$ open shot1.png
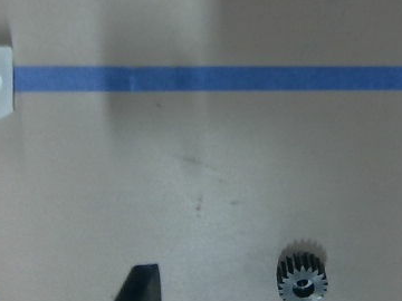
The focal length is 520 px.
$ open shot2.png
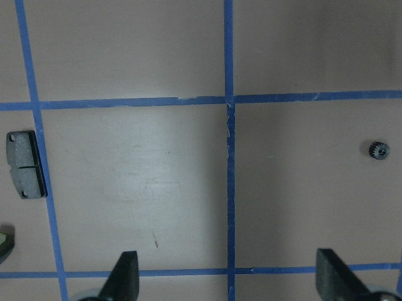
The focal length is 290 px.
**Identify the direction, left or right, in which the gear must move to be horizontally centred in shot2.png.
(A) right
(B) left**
(B)

